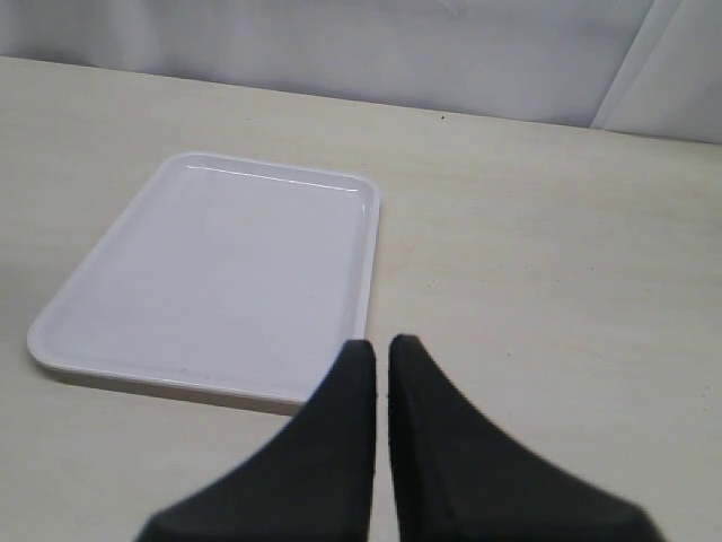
sensor-to-tray at column 216, row 271 distance (m) ... 0.41
the point at column 379, row 446 depth estimate (m) ... 0.31
more distant of the point at column 109, row 59 / the point at column 241, row 162 ... point at column 109, row 59
closer to viewer the point at column 530, row 117 vs the point at column 188, row 216 ... point at column 188, row 216
